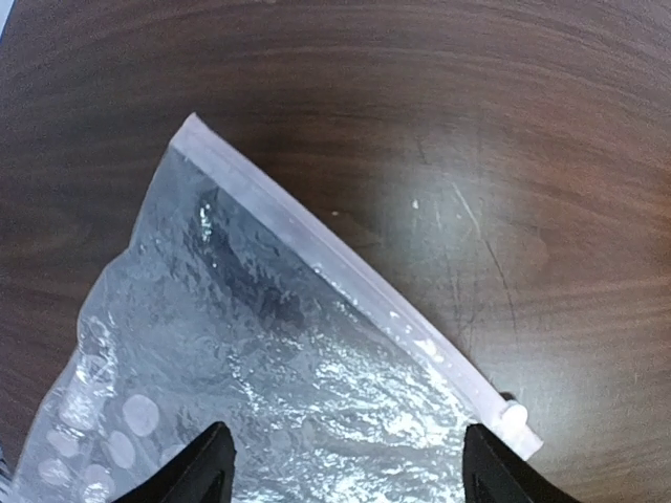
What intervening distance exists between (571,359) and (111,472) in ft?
0.999

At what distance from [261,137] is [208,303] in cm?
8.9

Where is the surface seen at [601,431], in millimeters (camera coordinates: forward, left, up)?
(166, -164, -108)

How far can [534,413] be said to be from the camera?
168 mm

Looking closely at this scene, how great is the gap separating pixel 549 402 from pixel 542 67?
7.53 inches

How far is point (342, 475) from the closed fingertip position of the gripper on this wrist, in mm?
105

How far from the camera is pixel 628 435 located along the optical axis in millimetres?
165

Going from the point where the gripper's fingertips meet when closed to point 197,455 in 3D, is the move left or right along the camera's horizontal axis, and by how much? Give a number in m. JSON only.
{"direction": "left", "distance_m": 0.036}

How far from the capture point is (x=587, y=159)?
0.159 meters

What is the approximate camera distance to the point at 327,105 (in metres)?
0.166

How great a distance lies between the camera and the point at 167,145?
0.563ft

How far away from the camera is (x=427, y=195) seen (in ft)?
0.544

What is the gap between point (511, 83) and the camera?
0.523ft

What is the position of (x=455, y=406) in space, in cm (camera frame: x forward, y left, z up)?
(16.9, -5.9, -7.6)

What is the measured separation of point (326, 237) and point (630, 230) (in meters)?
0.177

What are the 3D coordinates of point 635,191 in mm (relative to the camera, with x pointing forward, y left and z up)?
(158, -174, 42)

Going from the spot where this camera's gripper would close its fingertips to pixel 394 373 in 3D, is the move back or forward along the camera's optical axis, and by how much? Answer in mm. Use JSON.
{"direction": "forward", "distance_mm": 77}

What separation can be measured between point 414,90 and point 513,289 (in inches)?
4.46

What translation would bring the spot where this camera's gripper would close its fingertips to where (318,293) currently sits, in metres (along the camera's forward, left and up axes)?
(0.075, 0.014, 0.038)

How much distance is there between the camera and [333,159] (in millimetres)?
167

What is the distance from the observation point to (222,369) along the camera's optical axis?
0.172 m

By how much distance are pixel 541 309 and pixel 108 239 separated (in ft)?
0.811
